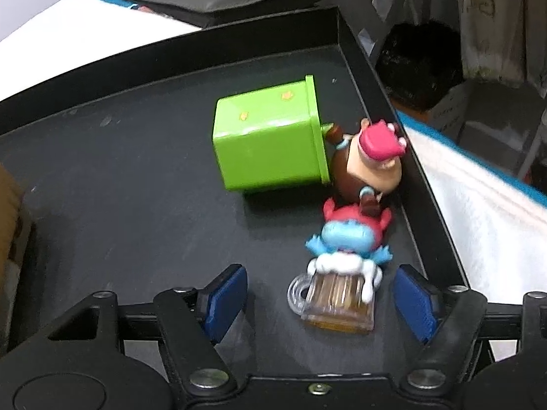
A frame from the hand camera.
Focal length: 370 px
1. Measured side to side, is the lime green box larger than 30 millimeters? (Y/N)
Y
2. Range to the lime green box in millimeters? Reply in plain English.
I'd estimate 161 millimeters.
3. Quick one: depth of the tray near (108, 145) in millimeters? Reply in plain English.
I'd estimate 230 millimeters.
